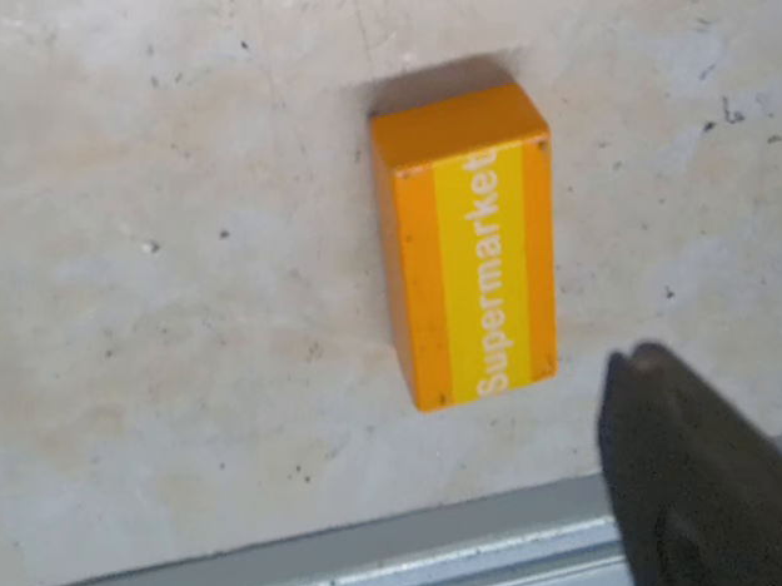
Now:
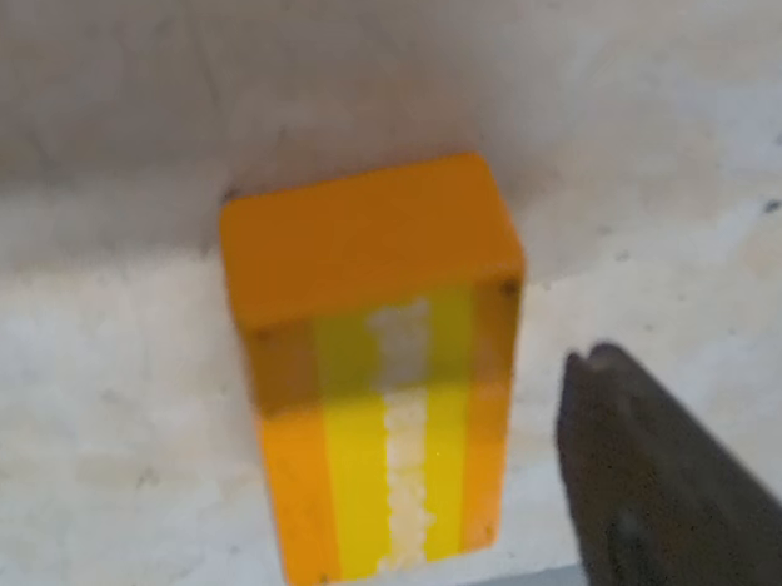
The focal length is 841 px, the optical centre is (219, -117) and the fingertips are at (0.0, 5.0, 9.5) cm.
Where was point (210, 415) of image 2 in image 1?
[357, 295]
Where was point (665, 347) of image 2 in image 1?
[658, 246]
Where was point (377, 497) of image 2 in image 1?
[475, 321]
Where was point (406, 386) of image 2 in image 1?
[487, 223]
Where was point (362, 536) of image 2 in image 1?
[467, 360]
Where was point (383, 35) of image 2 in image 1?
[458, 7]
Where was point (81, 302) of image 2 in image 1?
[284, 193]
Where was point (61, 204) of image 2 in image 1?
[279, 121]
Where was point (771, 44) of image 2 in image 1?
[682, 9]
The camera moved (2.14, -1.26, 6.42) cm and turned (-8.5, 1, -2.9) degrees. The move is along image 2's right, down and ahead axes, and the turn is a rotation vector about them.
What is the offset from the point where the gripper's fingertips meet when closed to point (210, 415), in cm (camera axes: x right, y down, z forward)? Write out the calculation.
Same point in image 1: (357, 295)
Lens distortion: small
With the camera's turn undone = (357, 295) rotated by (8.5, -1, 2.9) degrees = (318, 155)
Disparity in y = 155 - 415 = -260 px
Pixels from centre = 155 - (-117) = 272 px
Depth = (focal length * move down - pixels from centre * move ahead) / disparity = (841 * (-1.26) - 272 * 6.42) / (-260) = (-1059.66 - 1746.24) / (-260) = -2805.9 / (-260) = 10.8 cm
Right of the camera: about -0.1 cm
Down from the camera: about 6.4 cm
Offset = (right, down, depth) - fingertips = (-0.1, 6.4, 10.8) - (0.0, 5.0, 9.5) = (-0.1, 1.4, 1.3) cm
Between the fingers? maybe
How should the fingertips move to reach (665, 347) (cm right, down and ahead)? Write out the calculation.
Same point in image 1: (658, 246)
Lens distortion: small
With the camera's turn undone = (658, 246) rotated by (8.5, -1, 2.9) degrees = (603, 123)
Disparity in y = 123 - 347 = -224 px
Pixels from centre = 123 - (-117) = 240 px
Depth = (focal length * move down - pixels from centre * move ahead) / disparity = (841 * (-1.26) - 240 * 6.42) / (-224) = (-1059.66 - 1540.8) / (-224) = -2600.46 / (-224) = 11.6 cm
Right of the camera: about 6.1 cm
Down from the camera: about 6.0 cm
Offset = (right, down, depth) - fingertips = (6.1, 6.0, 11.6) - (0.0, 5.0, 9.5) = (6.1, 1.0, 2.1) cm
Between the fingers? no
